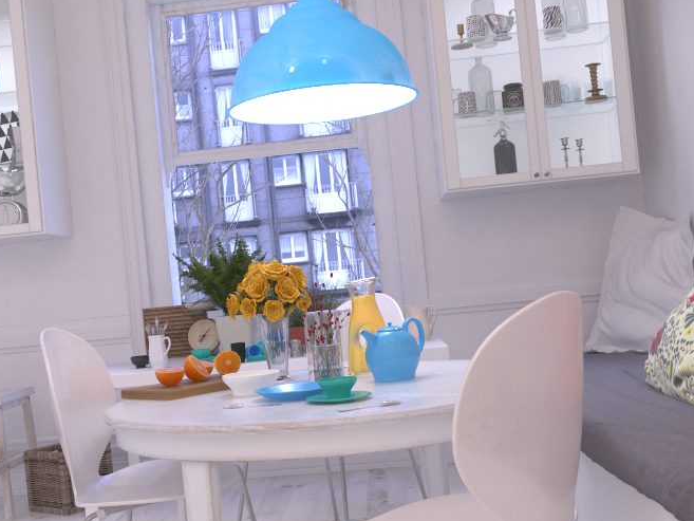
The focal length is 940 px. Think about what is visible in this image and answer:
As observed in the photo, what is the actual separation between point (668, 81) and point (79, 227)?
2.76 metres

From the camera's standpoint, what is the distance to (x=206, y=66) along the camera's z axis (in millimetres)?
4696

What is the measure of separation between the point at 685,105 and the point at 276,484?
2.37 meters

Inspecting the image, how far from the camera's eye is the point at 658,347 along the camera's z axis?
8.91 feet

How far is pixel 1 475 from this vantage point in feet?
13.0

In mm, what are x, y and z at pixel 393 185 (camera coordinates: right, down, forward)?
(219, -357, 4504)

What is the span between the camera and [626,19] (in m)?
4.48

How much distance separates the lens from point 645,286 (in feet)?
13.0

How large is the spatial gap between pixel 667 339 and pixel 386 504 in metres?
1.47

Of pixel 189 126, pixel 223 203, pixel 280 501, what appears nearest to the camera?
pixel 280 501

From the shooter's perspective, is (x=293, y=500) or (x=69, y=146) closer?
(x=293, y=500)

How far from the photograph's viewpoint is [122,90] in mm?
4557

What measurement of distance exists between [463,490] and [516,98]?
167 centimetres

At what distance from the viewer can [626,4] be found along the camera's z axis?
4482 millimetres

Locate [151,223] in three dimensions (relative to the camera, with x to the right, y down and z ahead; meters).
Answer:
(-0.96, -0.18, 4.58)

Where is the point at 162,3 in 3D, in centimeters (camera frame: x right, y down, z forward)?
(-93, -129, 469)

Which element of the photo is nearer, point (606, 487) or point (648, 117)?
point (606, 487)

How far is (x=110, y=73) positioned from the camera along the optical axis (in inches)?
179

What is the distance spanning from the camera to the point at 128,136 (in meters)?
4.55

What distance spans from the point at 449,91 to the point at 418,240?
0.75m

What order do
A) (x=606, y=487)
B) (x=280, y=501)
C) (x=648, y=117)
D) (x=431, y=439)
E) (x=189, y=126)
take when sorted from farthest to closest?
(x=189, y=126) → (x=648, y=117) → (x=280, y=501) → (x=606, y=487) → (x=431, y=439)

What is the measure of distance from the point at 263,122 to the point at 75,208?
193cm

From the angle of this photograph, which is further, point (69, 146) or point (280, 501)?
point (69, 146)
